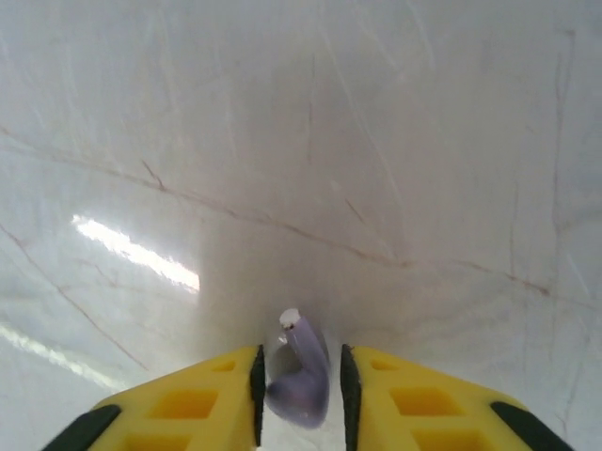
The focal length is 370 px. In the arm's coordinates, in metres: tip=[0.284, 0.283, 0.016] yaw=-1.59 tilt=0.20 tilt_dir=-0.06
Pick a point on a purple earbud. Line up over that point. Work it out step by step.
Purple earbud: at (297, 395)
Going straight down, the gripper lands at: (302, 366)
Gap right in the image ≈ -0.002 m
Gap up in the image ≈ -0.007 m
Image right, in the arm's axes = (cos(yaw), sin(yaw)) = (cos(-1.59), sin(-1.59)) = (-0.019, -1.000)
Image up, in the arm's axes = (-sin(yaw), cos(yaw)) = (1.000, -0.019)
Move = gap right · image right + gap up · image up = -0.002 · (-0.019, -1.000) + (-0.007) · (1.000, -0.019) = (-0.007, 0.002) m
Target = tip + move = (0.284, 0.283) + (-0.007, 0.002) = (0.277, 0.285) m
Length of the move = √((-0.007)² + 0.002²) = 0.007 m
Lined up already (within 0.02 m)? 0.007 < 0.02, so yes
